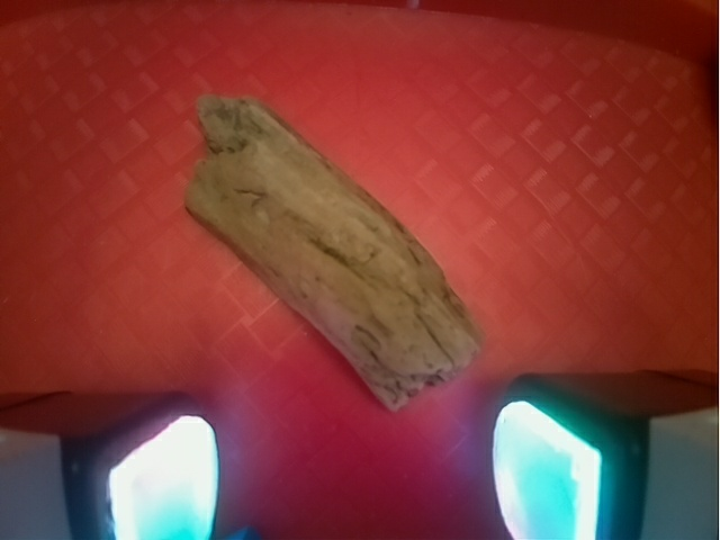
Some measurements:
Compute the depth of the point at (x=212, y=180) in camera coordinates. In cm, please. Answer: about 6.2 cm
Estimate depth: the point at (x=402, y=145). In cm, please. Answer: about 7.6 cm
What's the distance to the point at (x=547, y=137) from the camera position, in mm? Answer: about 78 mm
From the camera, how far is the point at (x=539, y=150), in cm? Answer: about 7.7 cm
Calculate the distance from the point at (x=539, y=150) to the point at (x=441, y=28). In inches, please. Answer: about 1.4 in
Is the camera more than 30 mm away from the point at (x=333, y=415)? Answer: yes
